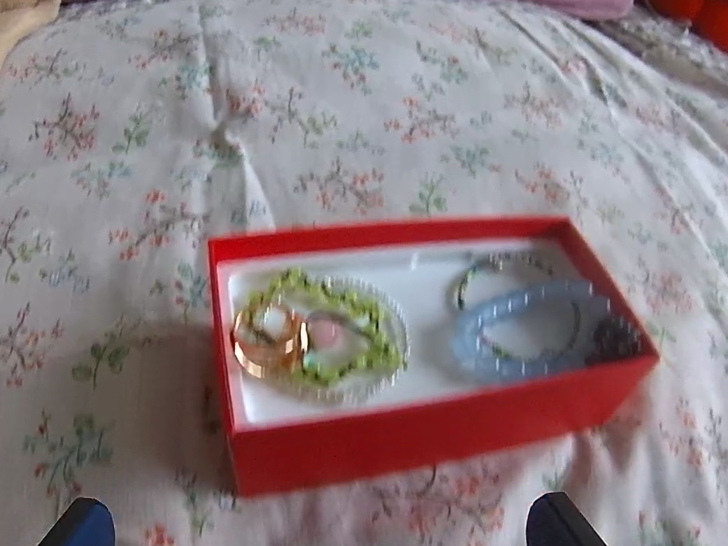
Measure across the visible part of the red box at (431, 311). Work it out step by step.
True size: about 10.6 cm
Opposite edges: (421, 221), (450, 461)
Apparent size = sqrt((450 - 421)^2 + (461 - 221)^2) = 242 px
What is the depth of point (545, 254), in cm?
23.7
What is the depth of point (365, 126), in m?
0.35
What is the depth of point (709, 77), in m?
0.44
